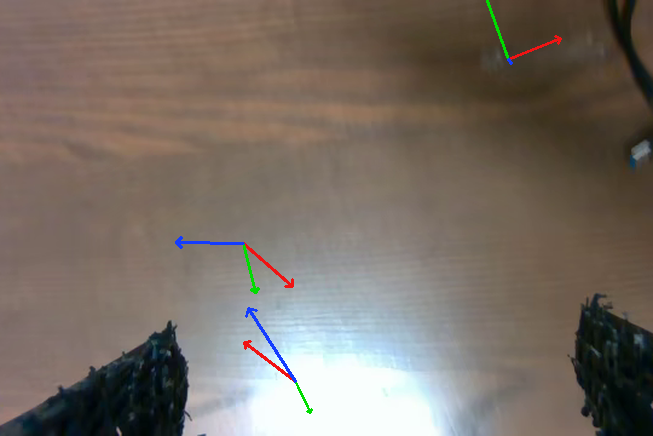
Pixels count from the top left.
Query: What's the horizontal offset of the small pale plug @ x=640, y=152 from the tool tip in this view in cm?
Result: 18.0 to the right
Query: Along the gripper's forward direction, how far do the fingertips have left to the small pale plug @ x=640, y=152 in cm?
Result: 18.2
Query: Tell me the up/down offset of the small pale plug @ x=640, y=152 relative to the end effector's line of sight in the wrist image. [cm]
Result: 0.2 up
